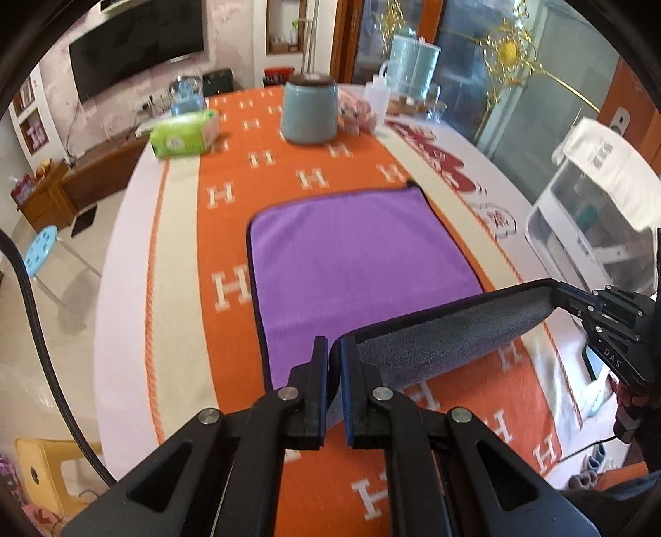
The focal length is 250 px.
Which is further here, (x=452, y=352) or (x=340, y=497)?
(x=340, y=497)

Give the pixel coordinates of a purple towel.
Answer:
(351, 256)

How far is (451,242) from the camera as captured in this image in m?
0.34

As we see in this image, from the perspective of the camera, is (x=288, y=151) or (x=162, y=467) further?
(x=288, y=151)

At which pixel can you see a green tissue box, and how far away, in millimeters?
(184,134), 382 millimeters

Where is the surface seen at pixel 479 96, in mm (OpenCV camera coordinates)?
(453, -552, 514)

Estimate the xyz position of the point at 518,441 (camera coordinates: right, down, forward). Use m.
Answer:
(0.233, 0.198, 0.198)

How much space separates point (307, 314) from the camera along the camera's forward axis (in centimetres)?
26.6

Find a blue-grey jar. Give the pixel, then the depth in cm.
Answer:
[307,111], 39.2 cm

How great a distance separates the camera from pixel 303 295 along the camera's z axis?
278 millimetres

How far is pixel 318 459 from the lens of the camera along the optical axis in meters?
0.19

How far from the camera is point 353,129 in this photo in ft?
1.60

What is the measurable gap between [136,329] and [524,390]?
1.619 ft

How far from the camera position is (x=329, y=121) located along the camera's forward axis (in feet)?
1.40

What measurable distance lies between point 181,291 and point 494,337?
12.78 inches

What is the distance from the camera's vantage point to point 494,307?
149 millimetres

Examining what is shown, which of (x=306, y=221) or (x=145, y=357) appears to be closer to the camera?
(x=145, y=357)

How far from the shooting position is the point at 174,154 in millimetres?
416

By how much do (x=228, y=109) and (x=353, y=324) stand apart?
68.6 cm

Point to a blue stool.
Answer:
(41, 247)

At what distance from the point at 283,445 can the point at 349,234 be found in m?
0.29
